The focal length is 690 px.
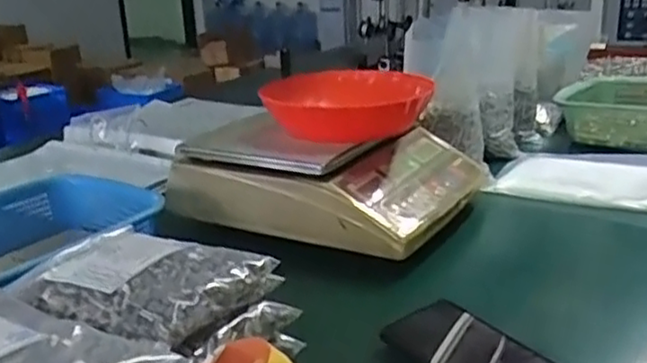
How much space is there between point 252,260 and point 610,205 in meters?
0.500

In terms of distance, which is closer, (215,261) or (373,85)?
(215,261)

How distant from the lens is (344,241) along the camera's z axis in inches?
28.62

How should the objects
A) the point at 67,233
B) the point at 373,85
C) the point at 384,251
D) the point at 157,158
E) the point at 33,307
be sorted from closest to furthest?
1. the point at 33,307
2. the point at 384,251
3. the point at 67,233
4. the point at 373,85
5. the point at 157,158

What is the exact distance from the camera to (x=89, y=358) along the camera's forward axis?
0.408 meters

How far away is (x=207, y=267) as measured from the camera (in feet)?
1.717

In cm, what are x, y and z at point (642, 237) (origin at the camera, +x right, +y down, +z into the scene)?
(38.6, 6.8, 83.4)

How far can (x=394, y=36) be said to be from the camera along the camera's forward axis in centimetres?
157.5

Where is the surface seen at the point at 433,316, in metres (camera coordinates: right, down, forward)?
(0.094, 0.115, 0.589)

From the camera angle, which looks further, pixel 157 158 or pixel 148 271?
pixel 157 158

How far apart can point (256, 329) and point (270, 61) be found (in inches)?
54.29

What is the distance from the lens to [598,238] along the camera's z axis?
85.9 cm

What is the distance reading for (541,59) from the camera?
48.34 inches

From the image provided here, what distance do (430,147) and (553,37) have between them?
19.27 inches

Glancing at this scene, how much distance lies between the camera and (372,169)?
0.775m

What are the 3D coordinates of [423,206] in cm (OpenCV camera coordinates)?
(11.0, 2.7, 76.1)

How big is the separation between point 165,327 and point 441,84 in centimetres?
64.5

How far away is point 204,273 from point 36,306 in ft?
0.397

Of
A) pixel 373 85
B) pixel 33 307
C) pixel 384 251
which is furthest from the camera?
pixel 373 85

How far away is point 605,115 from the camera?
1.034 meters

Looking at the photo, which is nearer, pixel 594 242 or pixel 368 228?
pixel 368 228

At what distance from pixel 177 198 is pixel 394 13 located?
39.97 inches

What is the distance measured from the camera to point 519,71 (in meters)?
1.126
